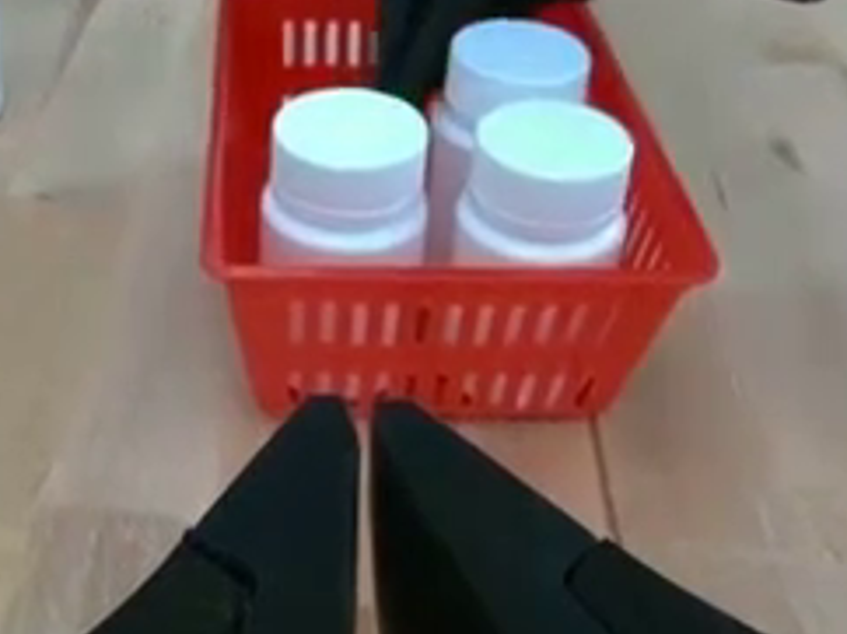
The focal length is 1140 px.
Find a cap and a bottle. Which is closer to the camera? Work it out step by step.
Cap: pixel (512, 57), depth ≈ 28.7 cm
Bottle: pixel (348, 134), depth ≈ 25.8 cm
Compare the depths: 25.8 < 28.7
Answer: bottle
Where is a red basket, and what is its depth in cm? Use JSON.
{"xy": [481, 341], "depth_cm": 26.0}
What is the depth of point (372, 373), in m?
0.272
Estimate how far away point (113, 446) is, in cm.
28.1
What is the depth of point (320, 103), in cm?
26.9
